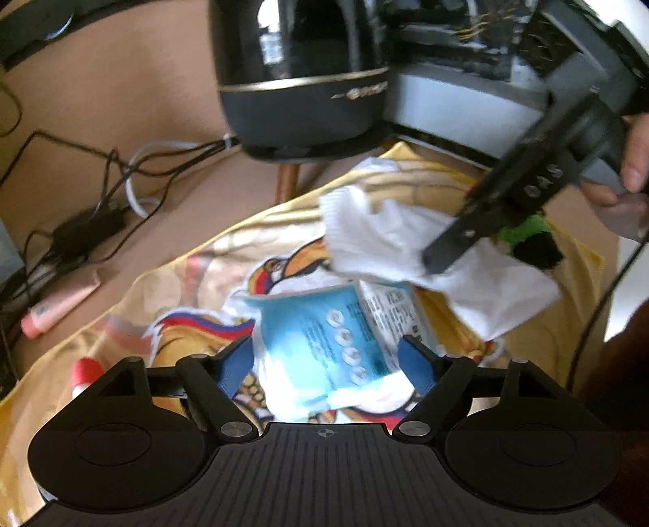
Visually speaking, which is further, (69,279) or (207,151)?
(207,151)

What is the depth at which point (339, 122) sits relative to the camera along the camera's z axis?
28.5 cm

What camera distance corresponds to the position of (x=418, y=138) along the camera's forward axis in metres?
0.417

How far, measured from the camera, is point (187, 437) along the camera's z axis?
0.177 ft

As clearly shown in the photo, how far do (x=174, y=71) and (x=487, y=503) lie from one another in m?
0.507

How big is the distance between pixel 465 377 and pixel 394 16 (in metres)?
0.500

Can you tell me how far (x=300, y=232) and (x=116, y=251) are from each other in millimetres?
241

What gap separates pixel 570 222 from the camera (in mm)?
291

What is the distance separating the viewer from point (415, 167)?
0.390 metres

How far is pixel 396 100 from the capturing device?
0.416 metres

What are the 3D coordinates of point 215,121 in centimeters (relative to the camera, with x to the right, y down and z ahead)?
(-17.3, -23.3, 42.3)

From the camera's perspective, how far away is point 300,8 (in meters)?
0.210

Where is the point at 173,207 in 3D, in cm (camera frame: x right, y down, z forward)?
(-20.9, -8.3, 38.0)

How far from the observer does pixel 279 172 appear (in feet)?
1.091

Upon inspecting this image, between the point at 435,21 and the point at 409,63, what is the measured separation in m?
0.110

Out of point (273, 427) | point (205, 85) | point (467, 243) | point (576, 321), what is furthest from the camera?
point (205, 85)

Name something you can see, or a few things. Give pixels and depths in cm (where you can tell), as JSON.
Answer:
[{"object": "white tissue", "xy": [405, 243], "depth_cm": 19.6}, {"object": "pink tube", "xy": [57, 307]}, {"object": "yellow cartoon towel", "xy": [183, 276], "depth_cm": 28.1}, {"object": "blue tissue packet", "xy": [325, 336], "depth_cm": 14.5}]

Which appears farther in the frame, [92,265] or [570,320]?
[92,265]
